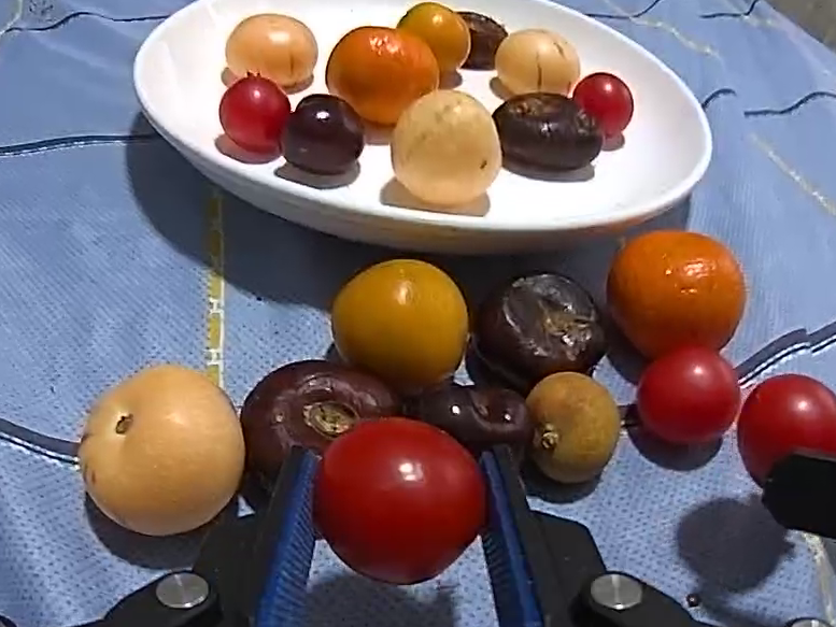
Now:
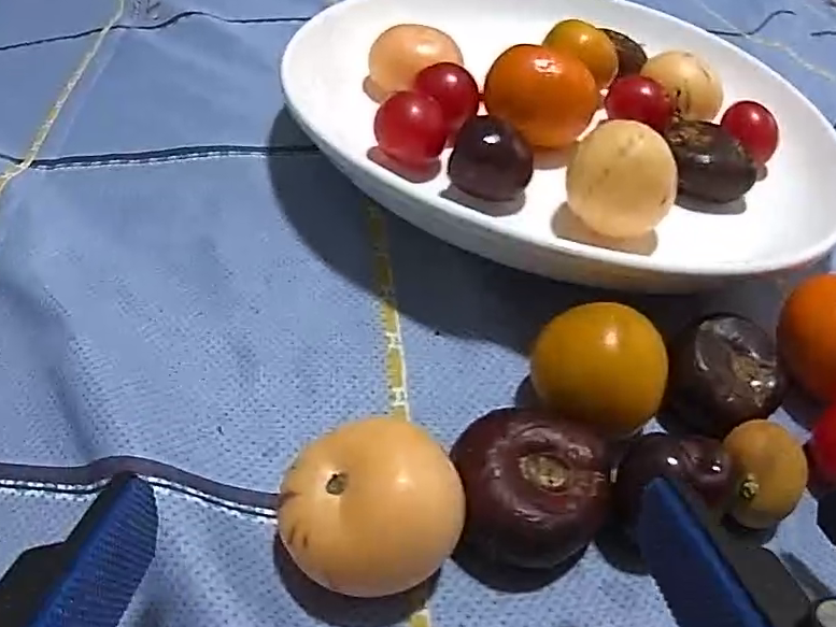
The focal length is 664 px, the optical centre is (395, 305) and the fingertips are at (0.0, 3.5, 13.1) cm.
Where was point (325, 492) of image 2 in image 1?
[114, 433]
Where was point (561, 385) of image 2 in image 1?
[354, 338]
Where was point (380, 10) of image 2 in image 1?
[244, 2]
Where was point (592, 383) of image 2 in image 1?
[384, 336]
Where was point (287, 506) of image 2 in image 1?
[83, 447]
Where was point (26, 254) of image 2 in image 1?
out of view
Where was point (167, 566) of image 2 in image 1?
out of view
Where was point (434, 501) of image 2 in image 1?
[206, 441]
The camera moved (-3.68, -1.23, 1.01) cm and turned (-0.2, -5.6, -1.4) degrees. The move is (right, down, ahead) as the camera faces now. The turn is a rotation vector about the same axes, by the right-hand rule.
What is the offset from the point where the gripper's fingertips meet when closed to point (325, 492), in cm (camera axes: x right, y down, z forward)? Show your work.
Match in image 1: (114, 433)
Lens distortion: too large to triangulate
Depth ≈ 13.3 cm
Right of the camera ≈ -1.5 cm
Down from the camera ≈ 3.9 cm
Offset = (right, down, depth) − fingertips = (-1.5, 3.9, 13.3) − (0.0, 3.5, 13.1) = (-1.5, 0.4, 0.2) cm
Between the fingers? yes
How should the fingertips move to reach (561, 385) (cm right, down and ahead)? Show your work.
Match in image 1: (354, 338)
Lens distortion: small
Corrected for the turn = (354, 338) rotated by (0.2, 5.6, 1.4) degrees = (418, 335)
Disparity in x = 418 − 561 = -143 px
Pixels from centre = 418 − 395 = 23 px
Depth = (focal length × move right − pixels from centre × move ahead) ÷ disparity = (664 × (-3.68) − 23 × 1.01) ÷ (-143) = (-2443.52 − 23.23) ÷ (-143) = -2466.75 ÷ (-143) = 17.2 cm
Right of the camera = (x − centre x) × depth ÷ focal length = (561 − 395) × 17.2 ÷ 664 = 4.3 cm
Down from the camera = (y − centre y) × depth ÷ focal length = (385 − 305) × 17.2 ÷ 664 = 2.1 cm
Offset = (right, down, depth) − fingertips = (4.3, 2.1, 17.2) − (0.0, 3.5, 13.1) = (4.3, -1.4, 4.1) cm
Between the fingers? no
